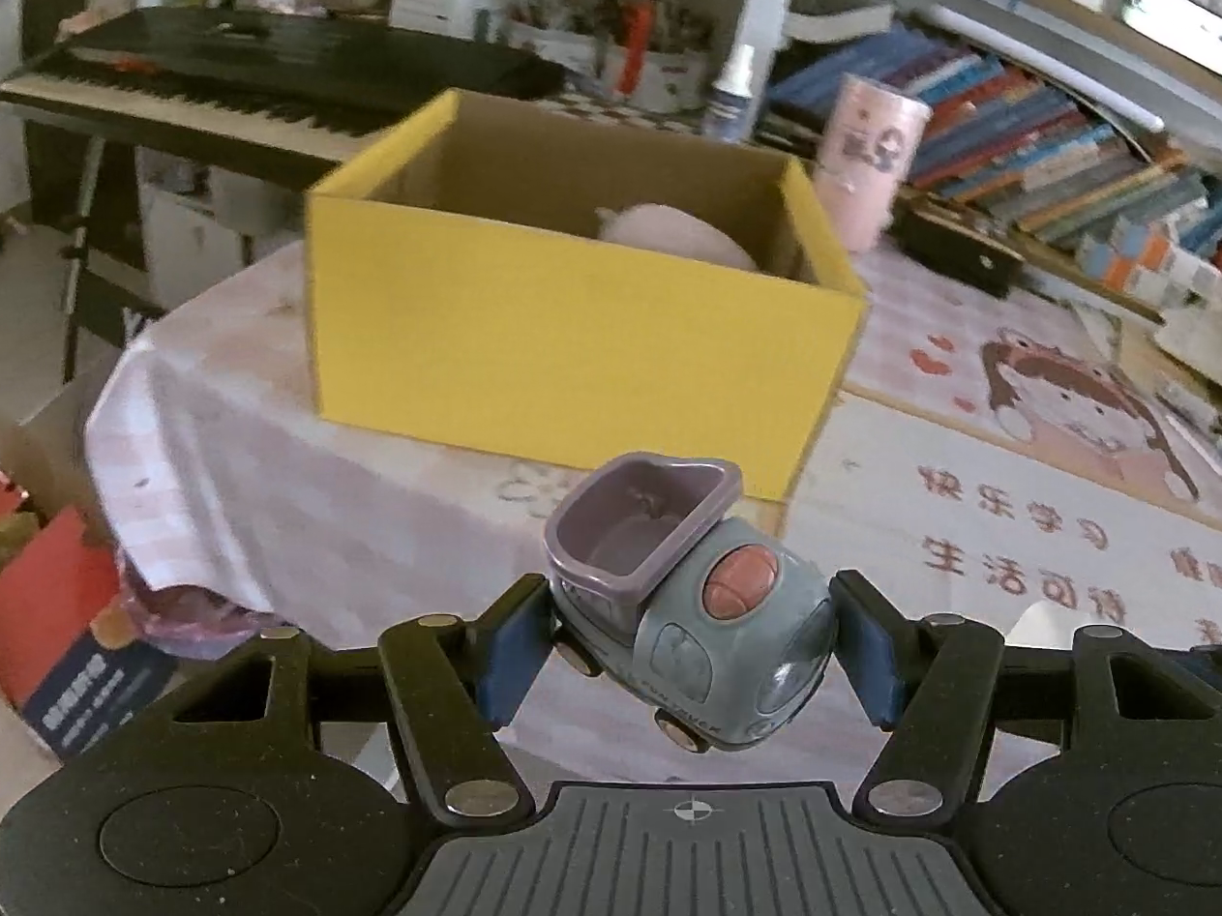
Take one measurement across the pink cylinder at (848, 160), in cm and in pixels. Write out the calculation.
Real size ≈ 8.4 cm
Edges: (819, 150), (902, 181)
Size in pixels = √((902 − 819)² + (181 − 150)²) = 89 px
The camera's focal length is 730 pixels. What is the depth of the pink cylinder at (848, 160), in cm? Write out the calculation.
Depth = focal length × real size / size in pixels = 730 × 8.4 / 89 = 68.9 cm
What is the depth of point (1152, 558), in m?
0.404
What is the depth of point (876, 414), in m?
0.458
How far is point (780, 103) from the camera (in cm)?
80.6
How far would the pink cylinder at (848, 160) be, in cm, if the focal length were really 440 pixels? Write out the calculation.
Depth = focal length × real size / size in pixels = 440 × 8.4 / 89 = 41.5 cm
